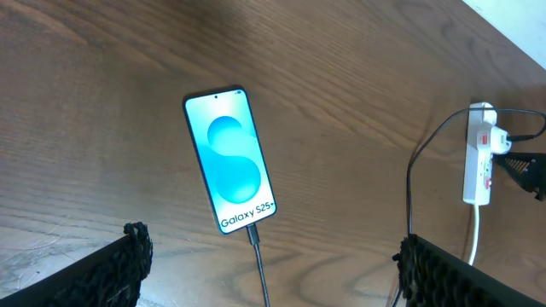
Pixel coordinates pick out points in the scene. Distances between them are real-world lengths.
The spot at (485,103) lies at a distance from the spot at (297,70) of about 42.9 cm.
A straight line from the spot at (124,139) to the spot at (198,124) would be 7.4 cm long.
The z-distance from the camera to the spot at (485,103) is 54.9 cm.
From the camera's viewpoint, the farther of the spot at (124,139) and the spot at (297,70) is the spot at (297,70).
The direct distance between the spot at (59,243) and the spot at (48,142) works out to 9.1 cm.
